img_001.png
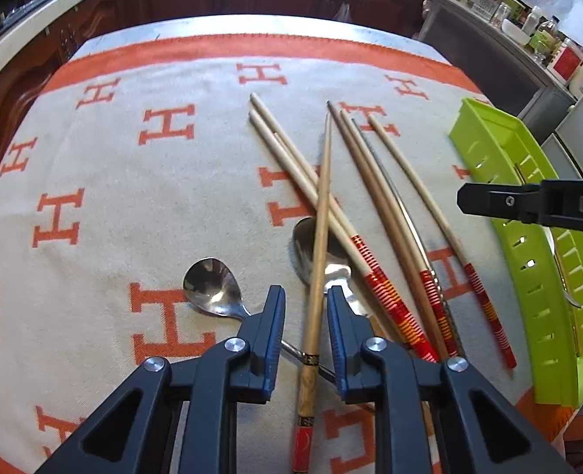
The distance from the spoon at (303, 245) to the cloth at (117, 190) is 128 mm.
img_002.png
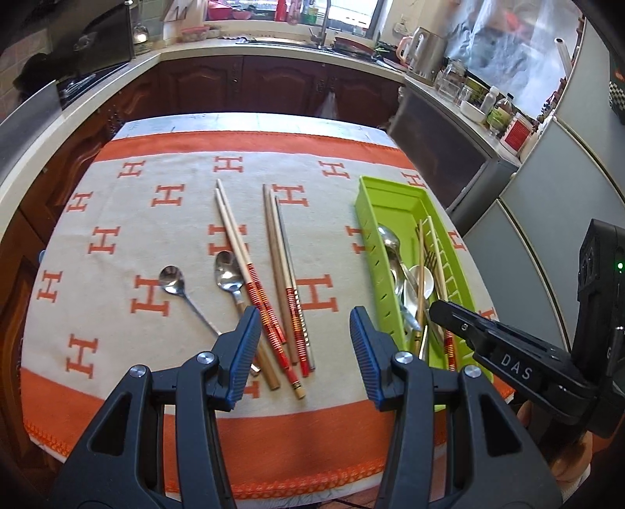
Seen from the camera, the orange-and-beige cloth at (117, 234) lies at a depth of 237 mm.
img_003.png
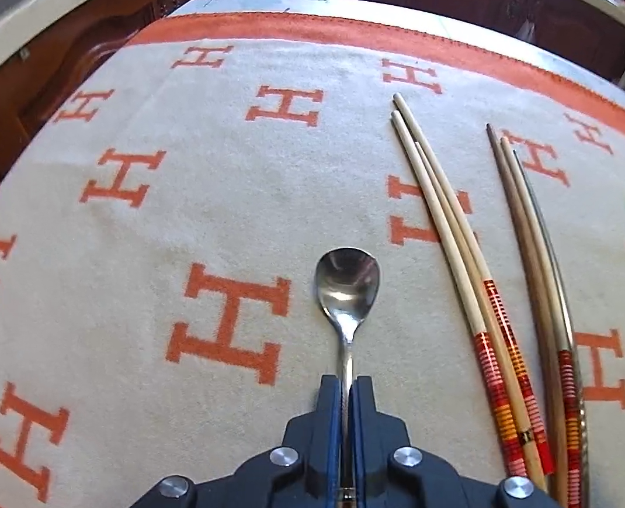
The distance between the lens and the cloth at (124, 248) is 158 mm.
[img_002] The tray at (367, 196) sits 293 mm from the camera.
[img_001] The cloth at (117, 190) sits 151 mm from the camera.
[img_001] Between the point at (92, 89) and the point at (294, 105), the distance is 220 mm.
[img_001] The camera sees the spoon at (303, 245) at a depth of 145 mm.
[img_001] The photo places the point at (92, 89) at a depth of 194 mm.
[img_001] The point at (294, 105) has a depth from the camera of 210 mm.
